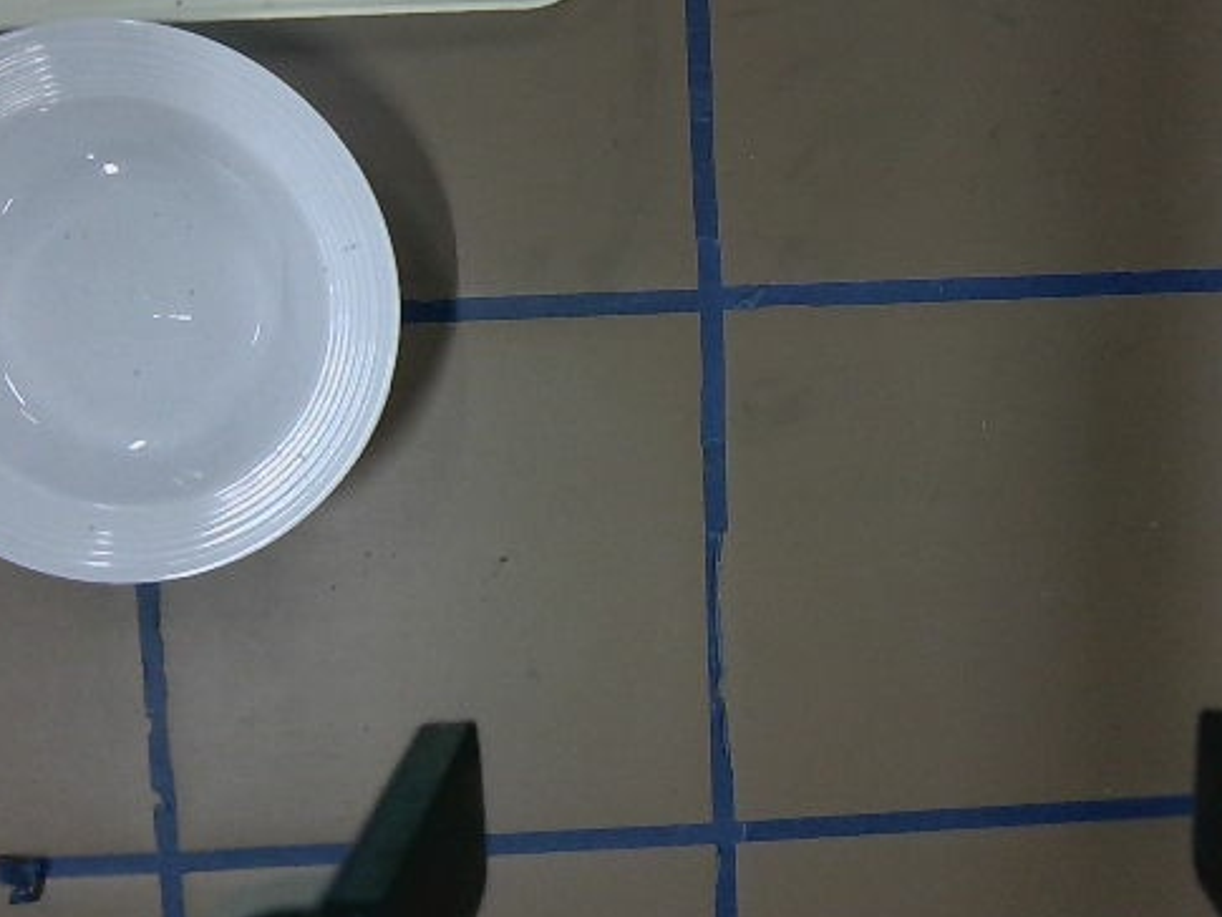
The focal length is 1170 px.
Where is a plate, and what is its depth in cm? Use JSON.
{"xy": [147, 298], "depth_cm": 48.7}
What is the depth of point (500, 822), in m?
0.518
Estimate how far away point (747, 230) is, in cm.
50.1
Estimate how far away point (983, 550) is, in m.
0.518
